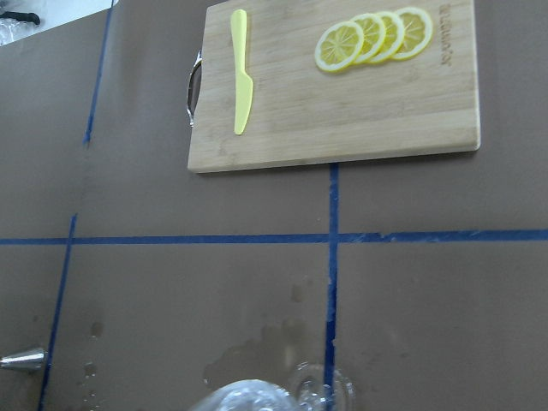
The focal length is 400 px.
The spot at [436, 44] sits 40.4 centimeters from the camera.
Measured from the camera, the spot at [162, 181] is 53.7 centimeters away.
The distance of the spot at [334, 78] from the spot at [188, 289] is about 30.1 centimeters.
